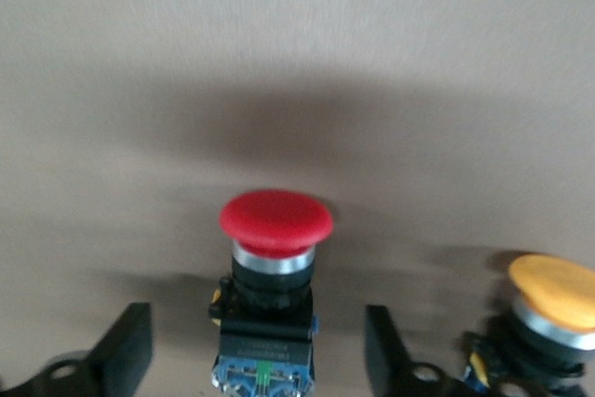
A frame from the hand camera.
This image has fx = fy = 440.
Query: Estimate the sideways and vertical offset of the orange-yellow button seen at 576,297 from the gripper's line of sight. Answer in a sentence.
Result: Lining the jaws up with the orange-yellow button seen at 576,297 requires a translation of 107 millimeters to the right and 16 millimeters up.
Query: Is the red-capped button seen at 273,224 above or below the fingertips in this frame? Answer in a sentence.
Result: The red-capped button seen at 273,224 appears above the fingertips in the frame.
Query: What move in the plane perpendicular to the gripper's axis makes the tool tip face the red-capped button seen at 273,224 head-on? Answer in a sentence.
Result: To center the red-capped button seen at 273,224 on the tool axis, the gripper moves 5 millimeters to the right and 41 millimeters up.
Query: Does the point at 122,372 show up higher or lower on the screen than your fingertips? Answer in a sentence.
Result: In the camera image, the point at 122,372 appears lower than the fingertips.
